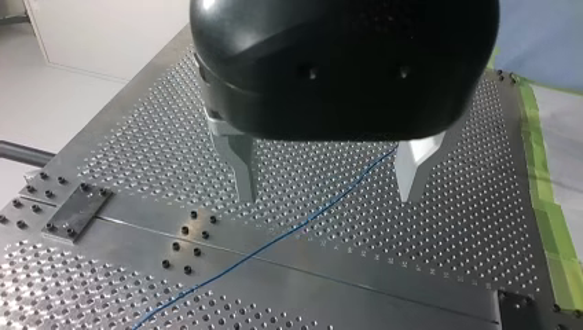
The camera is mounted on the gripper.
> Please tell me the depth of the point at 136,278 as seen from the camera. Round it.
about 54 centimeters
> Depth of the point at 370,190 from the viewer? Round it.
about 70 centimeters
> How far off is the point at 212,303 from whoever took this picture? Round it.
about 53 centimeters
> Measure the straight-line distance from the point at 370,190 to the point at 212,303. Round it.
about 32 centimeters
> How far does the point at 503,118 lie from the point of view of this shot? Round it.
about 90 centimeters
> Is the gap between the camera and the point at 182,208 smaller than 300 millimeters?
no
